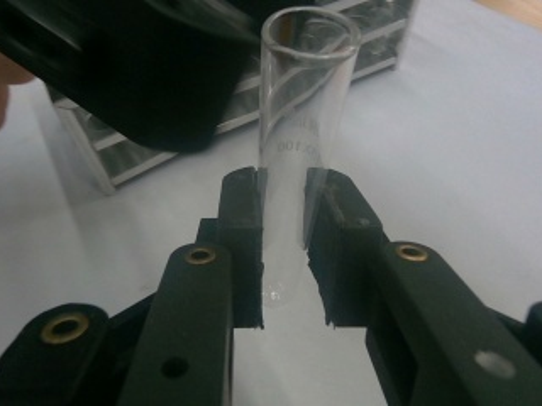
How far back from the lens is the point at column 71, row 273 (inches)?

About 7.6 in

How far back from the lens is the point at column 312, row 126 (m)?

About 0.073 m

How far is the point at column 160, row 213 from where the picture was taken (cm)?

About 21.5 cm

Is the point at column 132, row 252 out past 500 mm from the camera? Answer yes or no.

No

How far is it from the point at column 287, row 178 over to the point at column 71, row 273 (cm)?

About 16.2 cm

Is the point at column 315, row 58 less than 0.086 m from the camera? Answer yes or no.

Yes

